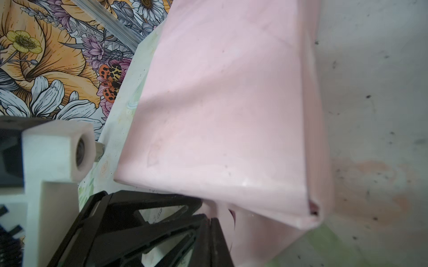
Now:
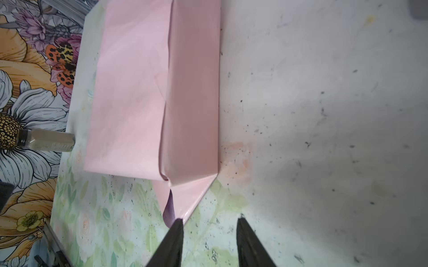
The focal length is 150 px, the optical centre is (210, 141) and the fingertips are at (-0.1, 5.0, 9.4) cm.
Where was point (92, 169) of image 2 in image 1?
[128, 178]
